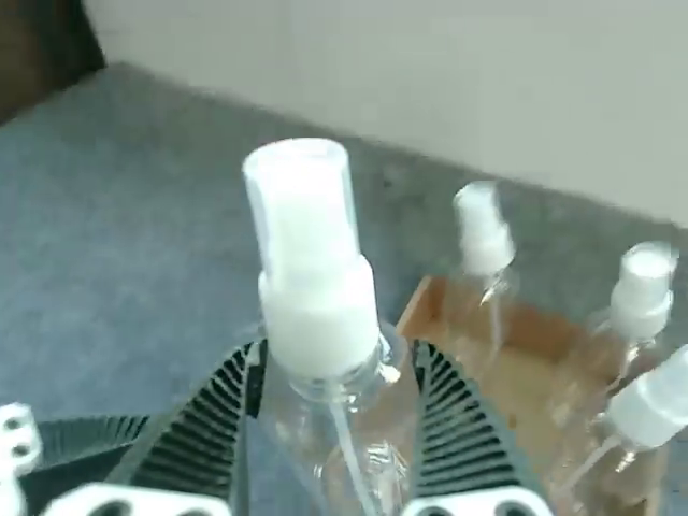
From where the picture was taken, point (119, 254) is about 42.4 centimeters away.
The distance from the camera to point (657, 264) is 19.6 centimeters.
The range from the camera to point (383, 240) is 41.7 centimeters.
The camera is separated from point (271, 95) by 55.6 centimeters.
The z-distance from the camera to point (574, 303) is 36.2 centimeters.
As for point (624, 310) and point (469, 118), the farther away is point (469, 118).
From point (657, 264) to point (624, 310) it is 3.1 centimeters.
